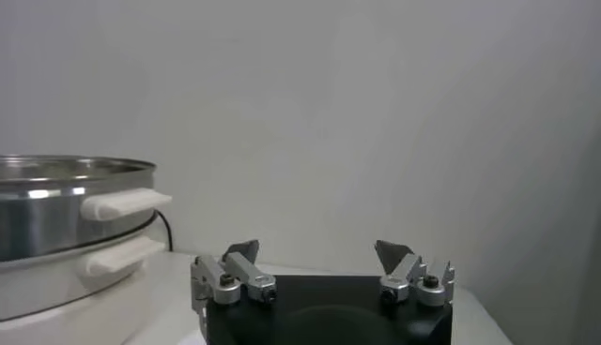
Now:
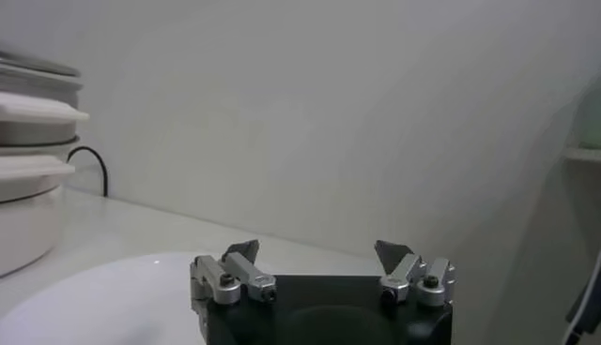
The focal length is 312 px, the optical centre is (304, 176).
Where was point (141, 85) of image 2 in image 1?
[193, 146]
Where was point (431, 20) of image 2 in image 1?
[461, 46]
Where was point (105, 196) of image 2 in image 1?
[171, 251]
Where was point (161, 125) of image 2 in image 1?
[214, 179]
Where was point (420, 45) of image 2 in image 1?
[453, 71]
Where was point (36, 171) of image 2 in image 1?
[138, 256]
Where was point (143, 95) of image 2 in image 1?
[195, 154]
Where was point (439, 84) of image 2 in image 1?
[478, 106]
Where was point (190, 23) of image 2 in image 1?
[231, 84]
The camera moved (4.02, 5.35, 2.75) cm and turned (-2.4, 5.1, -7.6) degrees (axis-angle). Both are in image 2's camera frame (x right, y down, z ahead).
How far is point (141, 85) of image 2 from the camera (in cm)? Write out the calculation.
Match in image 1: (193, 146)
Lens distortion: small
Corrected for the turn = (193, 146) rotated by (2.4, -5.1, 7.6) degrees = (166, 114)
Disparity in y = 114 - 85 = 29 px
Pixels from centre = 114 - 176 = -62 px
Depth = (focal length * move down - pixels from centre * move ahead) / disparity = (312 * 5.35 - (-62) * 2.75) / 29 = (1669.2 - (-170.5)) / 29 = 1839.7 / 29 = 63.4 cm
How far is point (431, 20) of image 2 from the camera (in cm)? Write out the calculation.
Match in image 1: (461, 46)
Lens distortion: small
Corrected for the turn = (461, 46) rotated by (2.4, -5.1, 7.6) degrees = (446, 56)
Disparity in y = 56 - 20 = 36 px
Pixels from centre = 56 - 176 = -120 px
Depth = (focal length * move down - pixels from centre * move ahead) / disparity = (312 * 5.35 - (-120) * 2.75) / 36 = (1669.2 - (-330)) / 36 = 1999.2 / 36 = 55.5 cm
